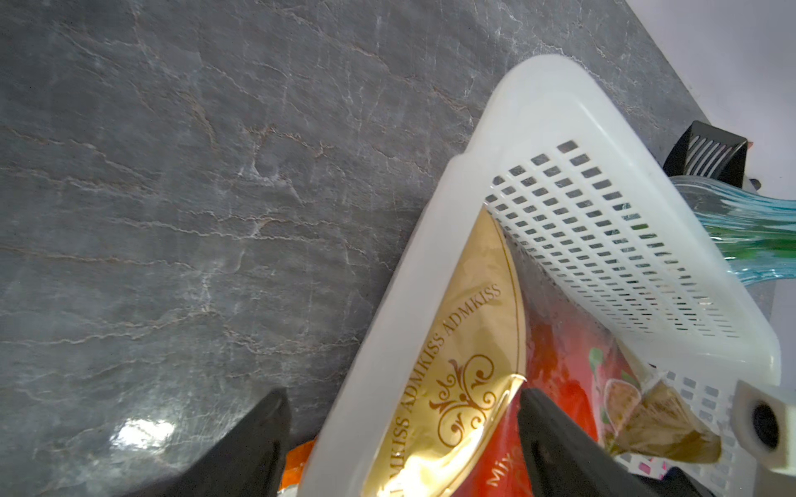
Q: In the camera's picture, would you move the gripper up or down to point at the basket at (430, 266)?
A: Up.
Q: how far left or right do the fingers have to go to be in line with the basket at (430, 266)
(in mm) No need to be exact. Write numbers in words.
A: Right by nine millimetres.
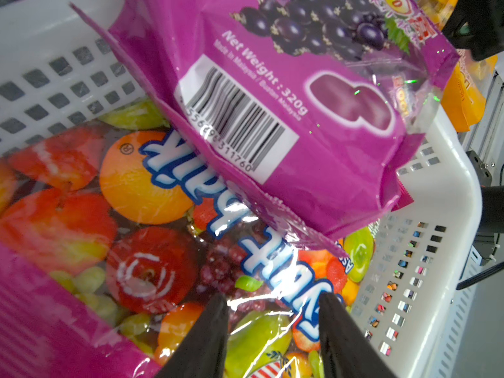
Q: In the camera's picture, would you move the gripper up or down to point at the fruit bag at (92, 225)?
A: Up.
Q: how far left or right do the fingers have to go to be in line with the grape bag at (293, 90)
(in mm) No need to be exact. Write numbers in words.
A: Right by nine millimetres.
